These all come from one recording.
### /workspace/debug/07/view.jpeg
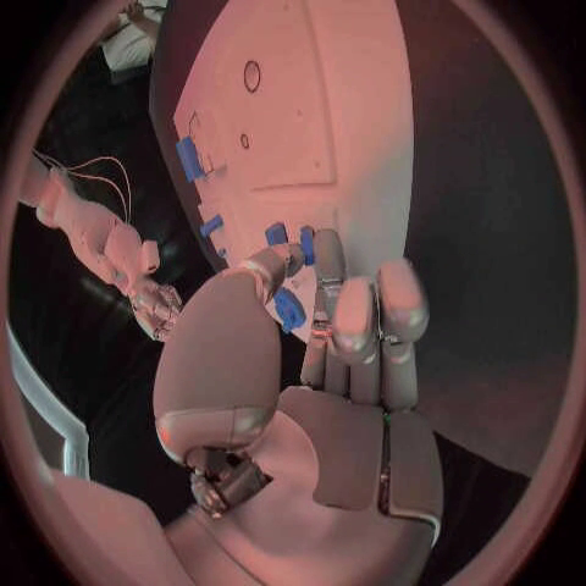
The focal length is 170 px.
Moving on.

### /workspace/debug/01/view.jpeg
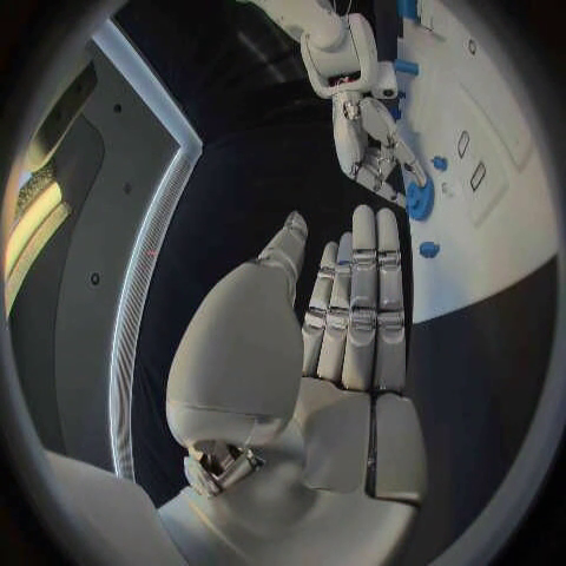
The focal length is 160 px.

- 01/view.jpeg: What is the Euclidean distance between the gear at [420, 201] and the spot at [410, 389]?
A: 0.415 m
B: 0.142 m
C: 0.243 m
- C: 0.243 m
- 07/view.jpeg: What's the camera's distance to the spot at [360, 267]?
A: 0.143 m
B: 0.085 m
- A: 0.143 m
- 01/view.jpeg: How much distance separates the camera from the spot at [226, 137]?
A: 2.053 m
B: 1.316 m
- B: 1.316 m
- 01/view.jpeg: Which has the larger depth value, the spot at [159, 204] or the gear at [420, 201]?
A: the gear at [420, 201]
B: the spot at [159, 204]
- B: the spot at [159, 204]
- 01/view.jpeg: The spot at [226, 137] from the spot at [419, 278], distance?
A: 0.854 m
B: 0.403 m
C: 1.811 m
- C: 1.811 m
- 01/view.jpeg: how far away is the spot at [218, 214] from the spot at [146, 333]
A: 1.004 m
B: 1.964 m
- A: 1.004 m
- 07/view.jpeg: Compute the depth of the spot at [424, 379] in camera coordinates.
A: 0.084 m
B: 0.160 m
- B: 0.160 m
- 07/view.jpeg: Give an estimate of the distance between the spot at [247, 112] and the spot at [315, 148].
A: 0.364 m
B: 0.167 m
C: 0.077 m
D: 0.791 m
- C: 0.077 m
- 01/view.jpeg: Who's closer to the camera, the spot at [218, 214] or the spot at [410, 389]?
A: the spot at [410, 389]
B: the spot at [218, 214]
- A: the spot at [410, 389]
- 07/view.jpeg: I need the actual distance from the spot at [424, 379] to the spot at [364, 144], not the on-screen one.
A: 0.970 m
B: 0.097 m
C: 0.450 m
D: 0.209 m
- D: 0.209 m
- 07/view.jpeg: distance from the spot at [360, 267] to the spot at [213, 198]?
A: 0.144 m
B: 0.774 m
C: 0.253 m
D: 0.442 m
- C: 0.253 m
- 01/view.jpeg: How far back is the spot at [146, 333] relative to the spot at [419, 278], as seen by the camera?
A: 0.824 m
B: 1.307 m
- A: 0.824 m
